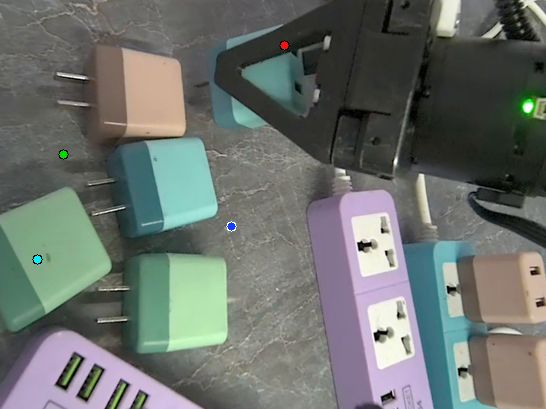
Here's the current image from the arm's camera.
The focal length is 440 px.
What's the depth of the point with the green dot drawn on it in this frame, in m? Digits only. 0.211
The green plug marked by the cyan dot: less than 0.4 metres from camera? yes
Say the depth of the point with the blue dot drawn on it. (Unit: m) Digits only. 0.259
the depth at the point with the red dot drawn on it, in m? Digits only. 0.200
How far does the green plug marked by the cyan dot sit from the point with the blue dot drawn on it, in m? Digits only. 0.110
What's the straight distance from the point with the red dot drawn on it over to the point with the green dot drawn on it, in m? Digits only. 0.118
